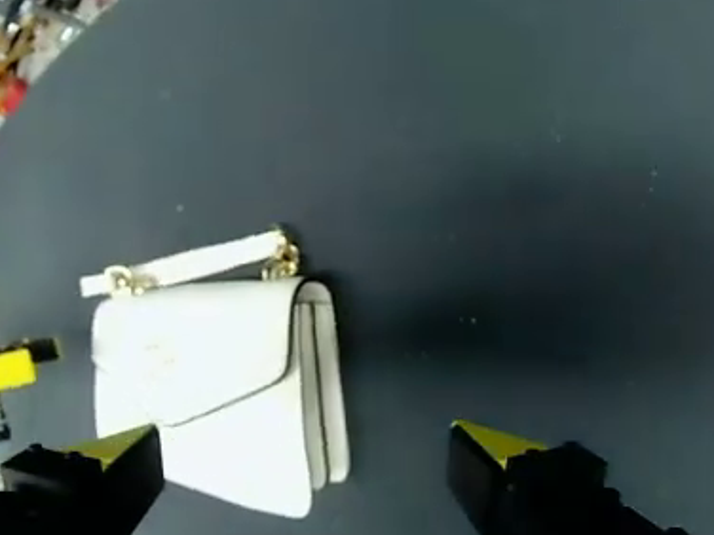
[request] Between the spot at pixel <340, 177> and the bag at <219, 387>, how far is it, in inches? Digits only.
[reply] 5.7
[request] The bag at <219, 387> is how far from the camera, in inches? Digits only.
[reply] 8.3
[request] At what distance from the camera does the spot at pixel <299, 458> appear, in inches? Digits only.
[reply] 7.6
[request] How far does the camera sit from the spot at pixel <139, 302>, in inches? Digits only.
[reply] 9.9
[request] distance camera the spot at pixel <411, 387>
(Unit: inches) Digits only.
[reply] 8.9
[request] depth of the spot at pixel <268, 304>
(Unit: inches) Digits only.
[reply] 8.0
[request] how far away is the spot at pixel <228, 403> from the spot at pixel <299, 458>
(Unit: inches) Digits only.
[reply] 2.0
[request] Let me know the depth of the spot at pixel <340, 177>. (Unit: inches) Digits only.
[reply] 9.7
